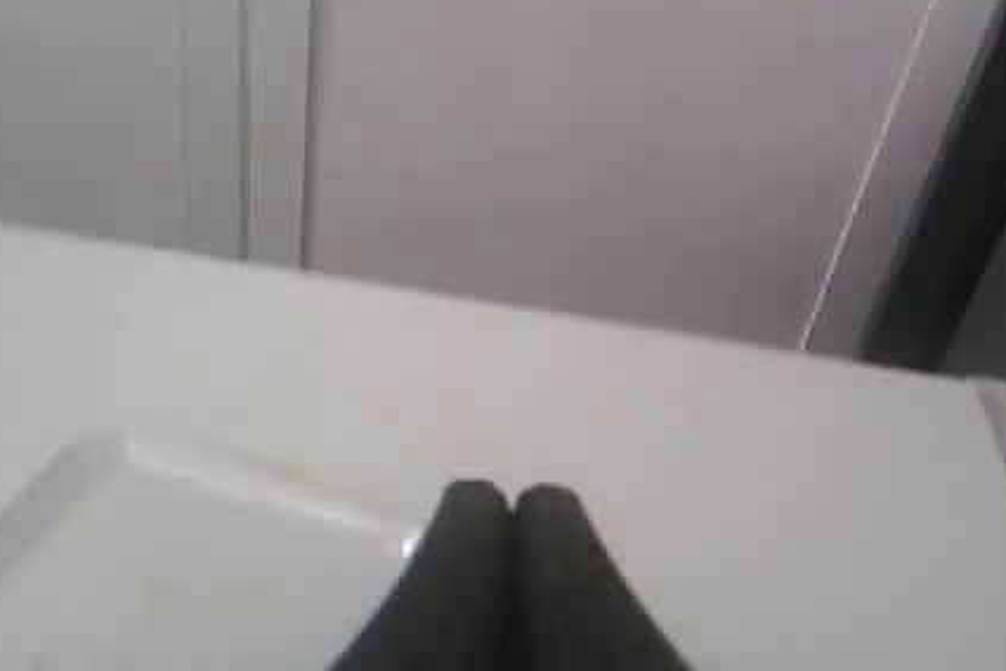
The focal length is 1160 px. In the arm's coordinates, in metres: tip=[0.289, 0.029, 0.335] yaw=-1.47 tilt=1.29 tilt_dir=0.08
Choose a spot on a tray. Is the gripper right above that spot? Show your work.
Tray: at (41, 617)
Where the gripper would land: below the image
Gap right in the image ~ -0.159 m
Gap up in the image ~ 0.228 m
Image right, in the arm's axes = (cos(yaw), sin(yaw)) = (cos(-1.47), sin(-1.47)) = (0.101, -0.995)
Image up, in the arm's axes = (-sin(yaw), cos(yaw)) = (0.995, 0.101)
Move = gap right * image right + gap up * image up = -0.159 * (0.101, -0.995) + 0.228 * (0.995, 0.101) = (0.211, 0.181) m
Target = tip + move = (0.289, 0.029) + (0.211, 0.181) = (0.500, 0.210) m
Length of the move = sqrt(0.211**2 + 0.181**2) = 0.278 m
Lined up (within 0.02 m)? 0.278 >= 0.02, so no
